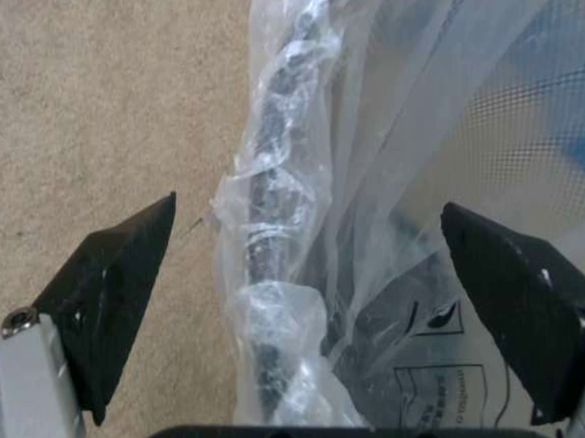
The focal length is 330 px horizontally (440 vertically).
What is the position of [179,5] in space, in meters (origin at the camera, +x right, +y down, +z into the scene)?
(-0.140, -0.199, 0.402)

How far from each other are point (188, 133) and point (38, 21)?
0.683 ft

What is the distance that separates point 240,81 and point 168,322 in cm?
22.1

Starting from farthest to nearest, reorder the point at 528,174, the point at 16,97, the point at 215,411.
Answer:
the point at 16,97
the point at 215,411
the point at 528,174

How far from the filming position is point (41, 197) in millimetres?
340

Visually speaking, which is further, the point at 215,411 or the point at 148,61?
the point at 148,61

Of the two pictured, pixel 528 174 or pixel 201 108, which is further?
pixel 201 108

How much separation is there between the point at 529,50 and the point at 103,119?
1.281 ft

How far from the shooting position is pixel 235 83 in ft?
1.288

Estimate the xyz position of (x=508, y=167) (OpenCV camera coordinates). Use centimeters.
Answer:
(13.8, -2.5, 21.3)

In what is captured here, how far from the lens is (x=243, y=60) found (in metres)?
0.399

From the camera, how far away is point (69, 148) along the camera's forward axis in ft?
1.161

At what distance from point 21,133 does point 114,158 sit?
10.1 cm

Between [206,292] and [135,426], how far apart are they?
0.113 m

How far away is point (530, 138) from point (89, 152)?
1.309 ft

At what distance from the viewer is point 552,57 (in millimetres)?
180

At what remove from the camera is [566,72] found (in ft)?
0.586

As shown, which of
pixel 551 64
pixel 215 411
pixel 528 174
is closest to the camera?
pixel 551 64

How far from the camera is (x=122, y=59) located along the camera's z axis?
382mm

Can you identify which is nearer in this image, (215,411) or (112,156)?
(215,411)

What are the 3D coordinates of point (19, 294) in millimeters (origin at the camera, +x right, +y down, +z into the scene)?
(-270, 56, 317)

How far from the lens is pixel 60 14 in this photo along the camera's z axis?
38.1 cm

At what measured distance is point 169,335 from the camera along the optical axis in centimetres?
33.0
